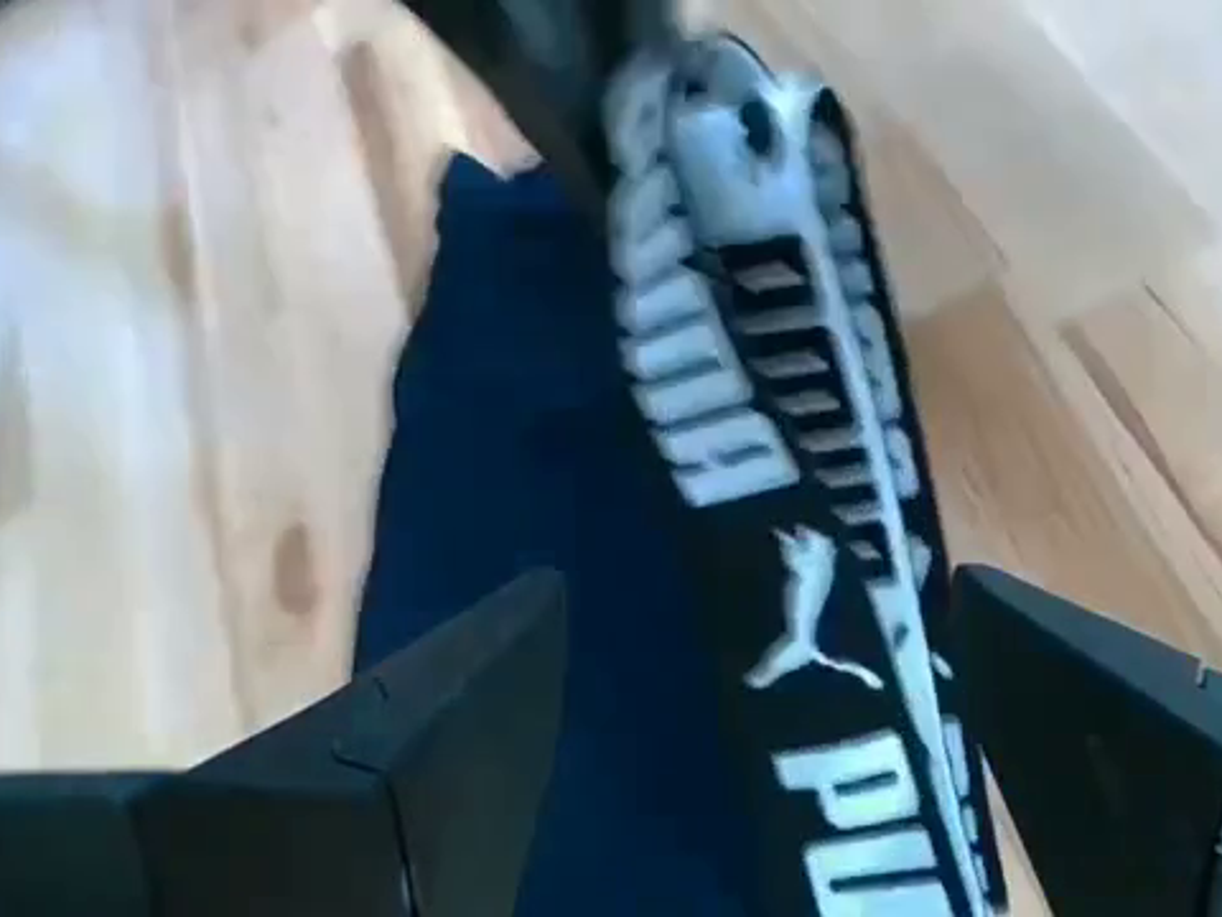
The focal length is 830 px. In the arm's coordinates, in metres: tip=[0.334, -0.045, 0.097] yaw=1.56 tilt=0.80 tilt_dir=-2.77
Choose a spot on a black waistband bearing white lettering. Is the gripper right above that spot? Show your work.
Black waistband bearing white lettering: pixel (818, 485)
Spot straight below the gripper: (827, 646)
Error right in the picture ≈ 0.003 m
Error up in the picture ≈ 0.025 m
Picture right, in the arm's axes = (cos(yaw), sin(yaw)) = (cos(1.56), sin(1.56)) = (0.011, 1.000)
Picture up, in the arm's axes = (-sin(yaw), cos(yaw)) = (-1.000, 0.011)
Move = error right × picture right + error up × picture up = 0.003 × (0.011, 1.000) + 0.025 × (-1.000, 0.011) = (-0.025, 0.003) m
Goal = tip + move = (0.334, -0.045) + (-0.025, 0.003) = (0.309, -0.042) m
Distance to move = √((-0.025)² + 0.003²) = 0.025 m
Lined up (within 0.02 m)? 0.025 ≥ 0.02, so no
